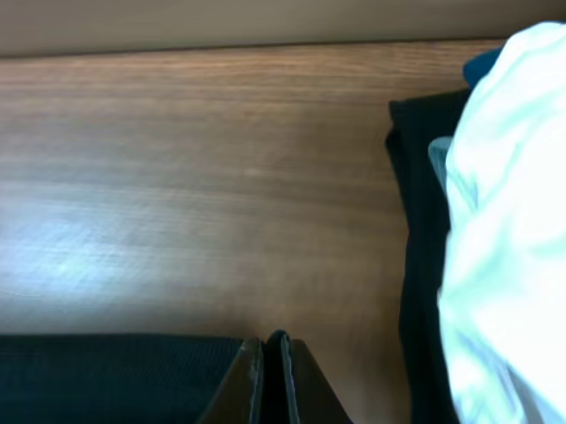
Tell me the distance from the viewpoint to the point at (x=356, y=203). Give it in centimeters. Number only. 25.2
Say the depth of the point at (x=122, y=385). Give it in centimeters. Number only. 24.6
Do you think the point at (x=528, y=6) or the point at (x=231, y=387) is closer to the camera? point at (x=231, y=387)
